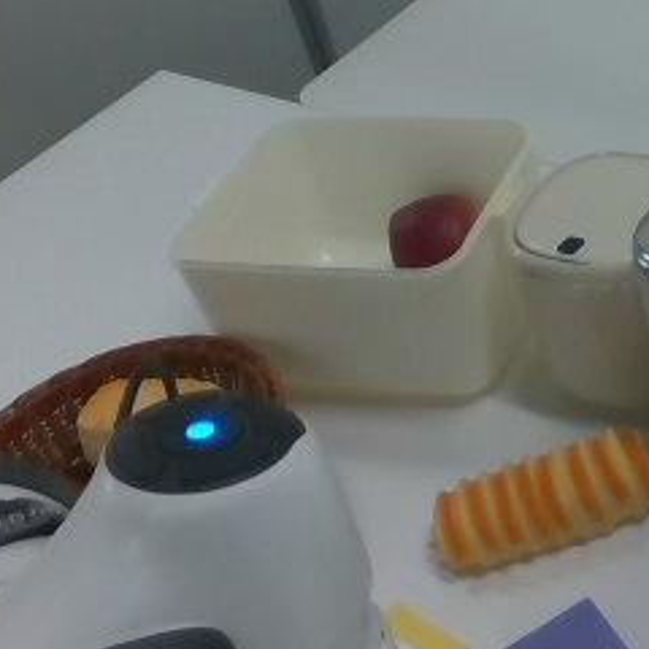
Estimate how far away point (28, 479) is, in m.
0.665
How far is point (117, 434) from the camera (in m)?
0.604
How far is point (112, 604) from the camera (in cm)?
56.9
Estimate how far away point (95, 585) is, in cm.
57.0
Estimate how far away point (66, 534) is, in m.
0.584
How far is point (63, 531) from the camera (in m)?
0.586
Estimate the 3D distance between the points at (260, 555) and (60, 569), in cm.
6.9
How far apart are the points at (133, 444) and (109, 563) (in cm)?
4.3
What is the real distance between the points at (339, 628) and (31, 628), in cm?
11.3
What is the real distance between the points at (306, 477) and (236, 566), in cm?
4.0
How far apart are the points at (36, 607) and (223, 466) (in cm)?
7.9
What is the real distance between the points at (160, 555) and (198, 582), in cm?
1.7
